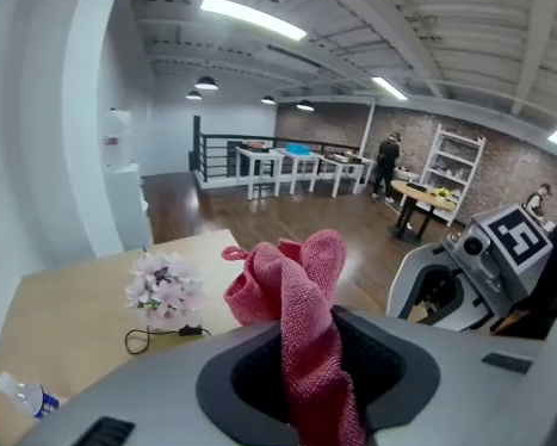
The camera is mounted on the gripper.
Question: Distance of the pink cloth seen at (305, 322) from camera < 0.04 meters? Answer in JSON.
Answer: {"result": false}

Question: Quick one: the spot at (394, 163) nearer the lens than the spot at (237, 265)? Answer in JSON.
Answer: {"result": false}

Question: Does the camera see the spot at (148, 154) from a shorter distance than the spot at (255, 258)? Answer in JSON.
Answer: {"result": false}

